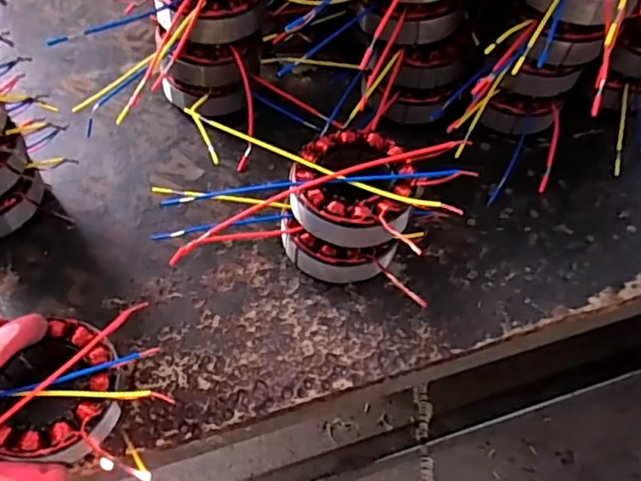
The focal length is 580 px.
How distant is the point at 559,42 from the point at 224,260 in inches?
11.82

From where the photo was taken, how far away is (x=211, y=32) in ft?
1.533

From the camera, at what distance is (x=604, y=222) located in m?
0.481

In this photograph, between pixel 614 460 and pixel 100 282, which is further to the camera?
pixel 614 460

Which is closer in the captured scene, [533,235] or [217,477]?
[533,235]

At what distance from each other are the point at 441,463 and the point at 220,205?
0.616 m

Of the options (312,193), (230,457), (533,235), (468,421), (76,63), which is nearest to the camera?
(312,193)

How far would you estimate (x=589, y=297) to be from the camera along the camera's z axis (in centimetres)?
44.0

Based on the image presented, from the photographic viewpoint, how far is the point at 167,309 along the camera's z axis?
0.409 metres

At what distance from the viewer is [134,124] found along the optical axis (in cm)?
50.3

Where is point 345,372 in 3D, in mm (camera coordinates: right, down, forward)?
(17, 89, 392)

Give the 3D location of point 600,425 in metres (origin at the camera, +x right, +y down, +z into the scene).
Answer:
(0.441, 0.293, 0.939)

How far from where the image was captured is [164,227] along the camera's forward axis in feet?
1.472

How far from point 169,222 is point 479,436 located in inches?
26.14

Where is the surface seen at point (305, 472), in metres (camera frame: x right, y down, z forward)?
(-0.020, 0.299, 0.746)

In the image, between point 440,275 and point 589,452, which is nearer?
point 440,275

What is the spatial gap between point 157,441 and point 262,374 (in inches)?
3.11

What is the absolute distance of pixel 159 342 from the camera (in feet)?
1.292

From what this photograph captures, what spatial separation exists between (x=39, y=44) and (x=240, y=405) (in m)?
0.408

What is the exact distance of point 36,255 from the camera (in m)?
0.422

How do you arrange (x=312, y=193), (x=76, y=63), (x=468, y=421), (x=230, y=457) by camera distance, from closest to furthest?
(x=312, y=193) < (x=76, y=63) < (x=468, y=421) < (x=230, y=457)

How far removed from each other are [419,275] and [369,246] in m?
0.057

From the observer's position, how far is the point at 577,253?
18.20 inches
